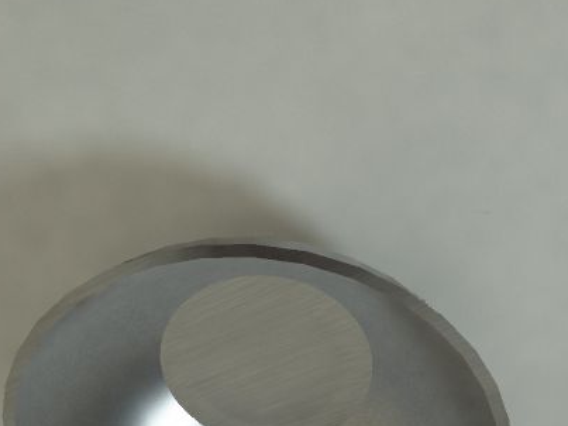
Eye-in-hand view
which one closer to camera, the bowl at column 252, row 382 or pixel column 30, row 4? Pixel column 30, row 4.
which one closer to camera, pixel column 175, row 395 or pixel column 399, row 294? Pixel column 399, row 294.
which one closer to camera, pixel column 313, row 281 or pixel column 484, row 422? Pixel column 484, row 422.
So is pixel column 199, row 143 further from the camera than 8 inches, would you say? No.
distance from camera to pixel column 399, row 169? About 5.7 inches.
